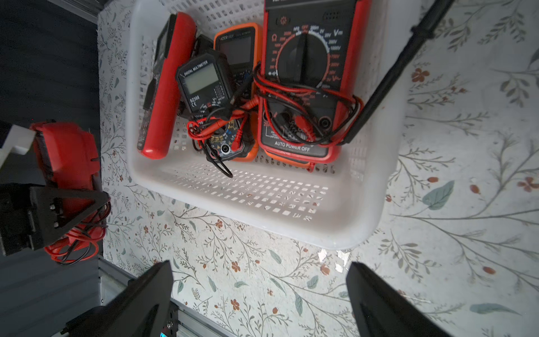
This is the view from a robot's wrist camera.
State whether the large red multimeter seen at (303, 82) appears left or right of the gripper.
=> right
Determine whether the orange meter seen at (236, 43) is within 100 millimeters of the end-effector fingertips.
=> no
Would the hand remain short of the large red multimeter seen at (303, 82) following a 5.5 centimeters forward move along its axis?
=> yes
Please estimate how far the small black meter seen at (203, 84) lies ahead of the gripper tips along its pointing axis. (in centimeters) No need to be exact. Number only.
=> 18
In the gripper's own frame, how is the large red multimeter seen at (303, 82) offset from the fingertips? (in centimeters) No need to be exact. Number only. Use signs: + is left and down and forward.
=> [-4, -7, 12]
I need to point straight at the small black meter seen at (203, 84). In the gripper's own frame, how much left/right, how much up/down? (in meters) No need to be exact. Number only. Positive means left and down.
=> [0.07, -0.07]
